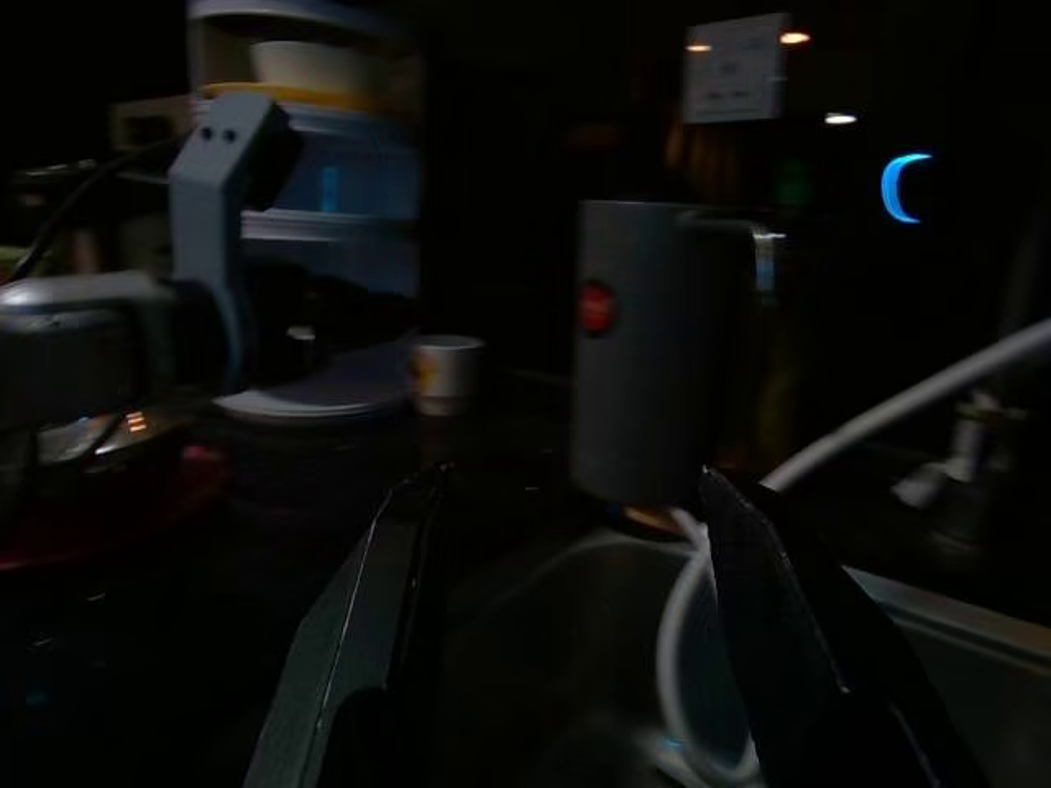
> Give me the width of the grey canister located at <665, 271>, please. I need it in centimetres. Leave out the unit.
11.4
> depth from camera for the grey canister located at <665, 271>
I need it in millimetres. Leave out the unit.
482
